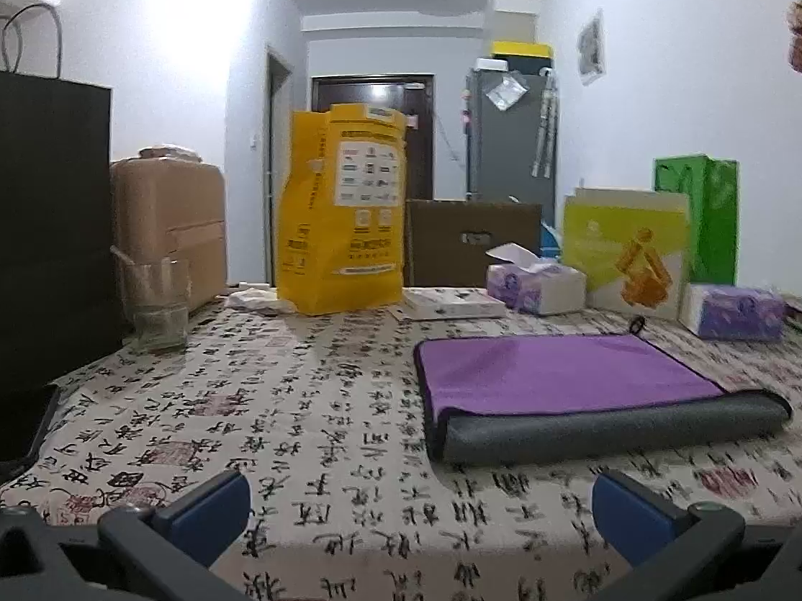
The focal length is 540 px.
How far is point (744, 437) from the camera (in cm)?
35.6
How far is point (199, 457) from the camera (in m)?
0.334
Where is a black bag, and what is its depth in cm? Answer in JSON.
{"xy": [7, 290], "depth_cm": 39.1}
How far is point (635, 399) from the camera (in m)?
0.436
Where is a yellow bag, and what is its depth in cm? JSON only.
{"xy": [343, 212], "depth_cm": 72.6}
